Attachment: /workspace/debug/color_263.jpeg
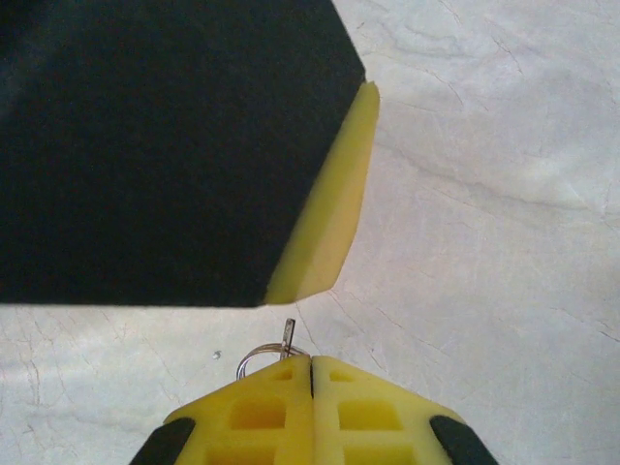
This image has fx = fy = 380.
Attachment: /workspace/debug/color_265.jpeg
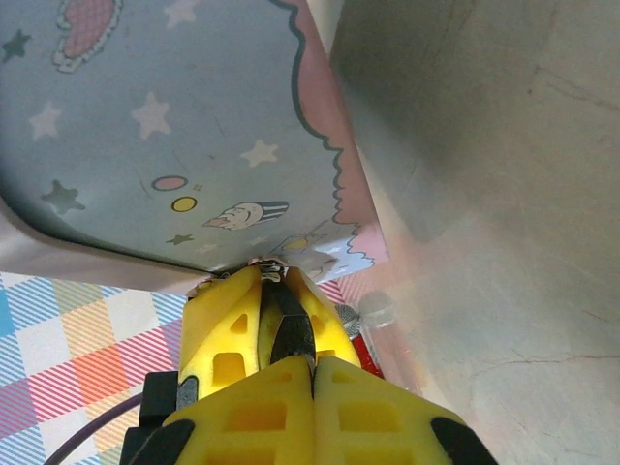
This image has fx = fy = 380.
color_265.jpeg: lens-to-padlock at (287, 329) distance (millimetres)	103
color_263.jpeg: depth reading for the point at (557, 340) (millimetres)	191
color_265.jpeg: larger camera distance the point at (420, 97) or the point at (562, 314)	point at (420, 97)
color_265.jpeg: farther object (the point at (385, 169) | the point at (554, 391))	point at (385, 169)
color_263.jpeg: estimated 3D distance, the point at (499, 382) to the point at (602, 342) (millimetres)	55
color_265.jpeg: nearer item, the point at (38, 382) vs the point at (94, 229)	point at (94, 229)
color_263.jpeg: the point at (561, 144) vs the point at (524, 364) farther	point at (561, 144)
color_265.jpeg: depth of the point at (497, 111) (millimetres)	93
